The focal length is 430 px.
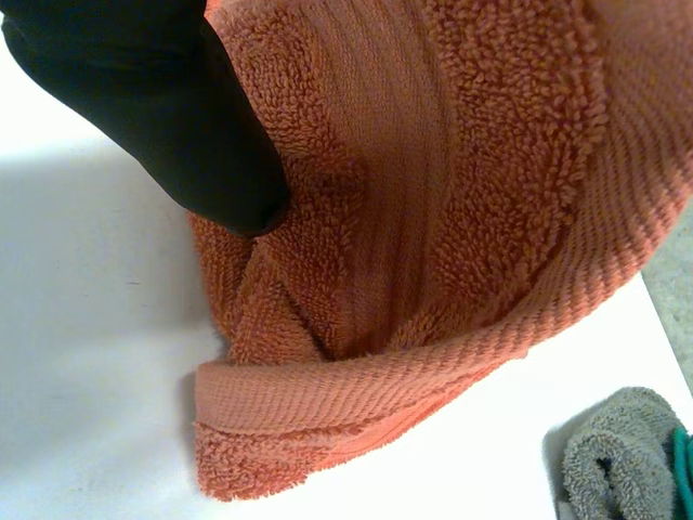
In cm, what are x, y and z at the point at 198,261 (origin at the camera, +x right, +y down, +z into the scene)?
(-5.2, 0.2, 15.3)

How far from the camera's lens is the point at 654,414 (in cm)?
32.4

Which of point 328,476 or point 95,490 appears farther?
point 328,476

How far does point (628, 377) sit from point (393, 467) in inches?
13.22

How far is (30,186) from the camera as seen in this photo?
127 millimetres

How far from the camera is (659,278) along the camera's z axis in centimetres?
55.4

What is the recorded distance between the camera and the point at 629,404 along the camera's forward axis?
12.55 inches

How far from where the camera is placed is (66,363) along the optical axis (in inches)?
4.73

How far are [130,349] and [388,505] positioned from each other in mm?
123

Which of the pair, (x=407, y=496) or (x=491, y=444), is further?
(x=491, y=444)

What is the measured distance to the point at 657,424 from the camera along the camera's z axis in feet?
1.041

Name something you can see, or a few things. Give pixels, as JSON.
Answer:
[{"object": "cloth", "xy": [455, 163]}]

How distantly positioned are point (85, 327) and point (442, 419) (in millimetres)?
166

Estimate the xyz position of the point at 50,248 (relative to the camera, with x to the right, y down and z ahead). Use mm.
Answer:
(-87, -2, 125)

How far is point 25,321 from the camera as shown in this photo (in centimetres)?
11.7

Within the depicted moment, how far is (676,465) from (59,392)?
349 millimetres

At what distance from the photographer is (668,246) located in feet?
1.774

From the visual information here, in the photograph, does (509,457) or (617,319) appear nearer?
(509,457)
